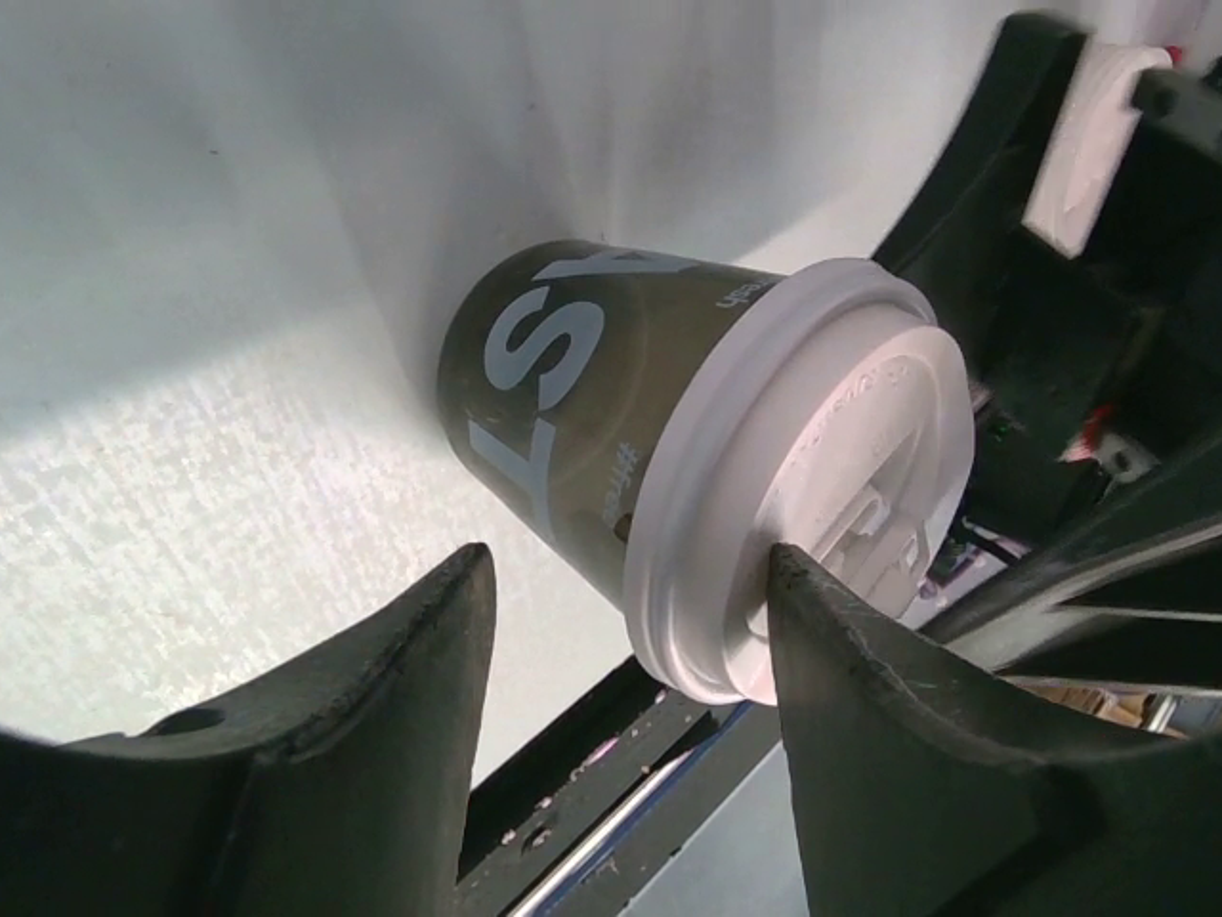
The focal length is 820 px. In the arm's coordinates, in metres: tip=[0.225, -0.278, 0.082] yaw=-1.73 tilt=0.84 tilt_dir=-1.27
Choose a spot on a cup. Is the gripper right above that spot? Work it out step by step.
Cup: at (568, 423)
Spot straight below the gripper: (616, 552)
Error right in the picture ≈ 0.004 m
Error up in the picture ≈ 0.019 m
Picture right, in the arm's axes = (cos(yaw), sin(yaw)) = (cos(-1.73), sin(-1.73)) = (-0.159, -0.987)
Picture up, in the arm's axes = (-sin(yaw), cos(yaw)) = (0.987, -0.159)
Move = error right * picture right + error up * picture up = 0.004 * (-0.159, -0.987) + 0.019 * (0.987, -0.159) = (0.018, -0.007) m
Goal = tip + move = (0.225, -0.278) + (0.018, -0.007) = (0.243, -0.285) m
Distance to move = sqrt(0.018^2 + (-0.007)^2) = 0.019 m
Lined up (within 0.02 m)? 0.019 < 0.02, so yes
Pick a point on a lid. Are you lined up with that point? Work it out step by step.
Lid: at (818, 497)
Spot straight below the gripper: (616, 552)
Error right in the picture ≈ 0.022 m
Error up in the picture ≈ 0.015 m
Picture right, in the arm's axes = (cos(yaw), sin(yaw)) = (cos(-1.73), sin(-1.73)) = (-0.159, -0.987)
Picture up, in the arm's axes = (-sin(yaw), cos(yaw)) = (0.987, -0.159)
Move = error right * picture right + error up * picture up = 0.022 * (-0.159, -0.987) + 0.015 * (0.987, -0.159) = (0.011, -0.024) m
Goal = tip + move = (0.225, -0.278) + (0.011, -0.024) = (0.236, -0.302) m
Distance to move = sqrt(0.011^2 + (-0.024)^2) = 0.026 m
Lined up (within 0.02 m)? 0.026 >= 0.02, so no
